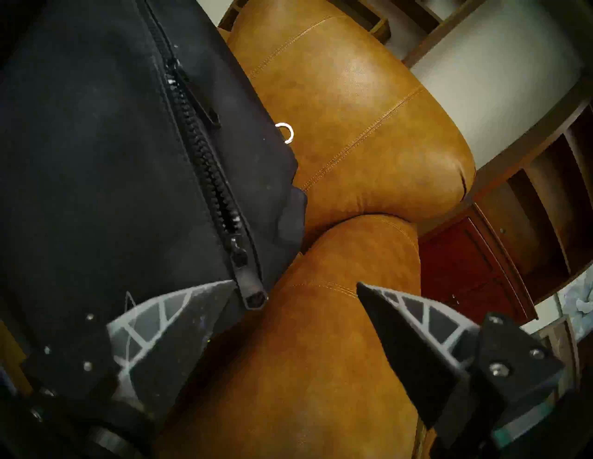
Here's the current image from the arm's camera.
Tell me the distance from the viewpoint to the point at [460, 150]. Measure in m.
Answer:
I'd say 0.500 m.
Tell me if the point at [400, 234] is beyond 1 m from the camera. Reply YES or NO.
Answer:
NO
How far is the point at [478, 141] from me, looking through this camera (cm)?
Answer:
118.3 cm, roughly.
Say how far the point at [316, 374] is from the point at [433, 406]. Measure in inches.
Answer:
I get 6.8 in.
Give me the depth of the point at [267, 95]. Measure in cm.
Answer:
Depth: 49.6 cm.
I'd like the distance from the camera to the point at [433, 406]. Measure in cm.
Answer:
It's roughly 6.0 cm from the lens.
